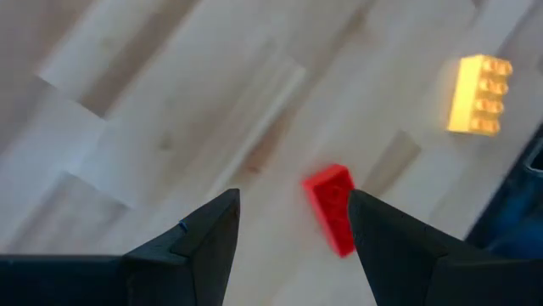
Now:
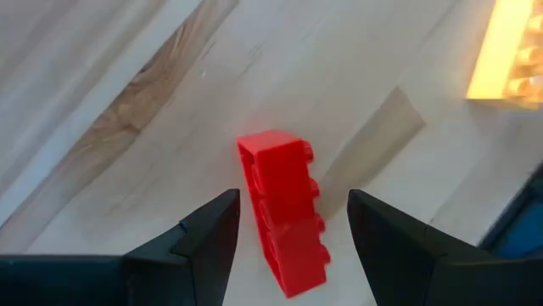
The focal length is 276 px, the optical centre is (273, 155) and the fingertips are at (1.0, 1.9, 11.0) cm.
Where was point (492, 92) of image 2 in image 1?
[462, 126]
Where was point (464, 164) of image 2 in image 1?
[452, 173]
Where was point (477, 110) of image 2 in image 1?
[456, 136]
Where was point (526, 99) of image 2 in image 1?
[485, 130]
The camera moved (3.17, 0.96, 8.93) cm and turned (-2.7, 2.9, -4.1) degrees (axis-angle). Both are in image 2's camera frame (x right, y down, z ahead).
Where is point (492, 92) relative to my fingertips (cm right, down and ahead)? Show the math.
In image 1: (462, 126)
Lens distortion: small
With the camera's turn undone = (462, 126) rotated by (2.7, -2.9, 4.1) degrees = (445, 127)
Disparity in x = 445 - 492 = -47 px
Pixels from centre = 445 - 273 = 172 px
Depth = (focal length × move right - pixels from centre × move ahead) / disparity = (276 × 3.17 - 172 × 8.93) / (-47) = (874.92 - 1535.96) / (-47) = -661.04 / (-47) = 14.1 cm
Right of the camera ≈ 11.4 cm
Down from the camera ≈ -3.3 cm
From the fingertips = (right, down, depth) - fingertips = (11.4, -3.3, 14.1) - (1.0, 1.9, 11.0) = (10.4, -5.2, 3.1) cm
Between the fingers? no
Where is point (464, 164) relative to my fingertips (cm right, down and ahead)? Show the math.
In image 1: (452, 173)
Lens distortion: small
With the camera's turn undone = (452, 173) rotated by (2.7, -2.9, 4.1) degrees = (431, 171)
Disparity in x = 431 - 464 = -33 px
Pixels from centre = 431 - 273 = 158 px
Depth = (focal length × move right - pixels from centre × move ahead) / disparity = (276 × 3.17 - 158 × 8.93) / (-33) = (874.92 - 1410.94) / (-33) = -536.02 / (-33) = 16.2 cm
Right of the camera ≈ 11.4 cm
Down from the camera ≈ 0.5 cm
From the fingertips = (right, down, depth) - fingertips = (11.4, 0.5, 16.2) - (1.0, 1.9, 11.0) = (10.4, -1.4, 5.2) cm
Between the fingers? no
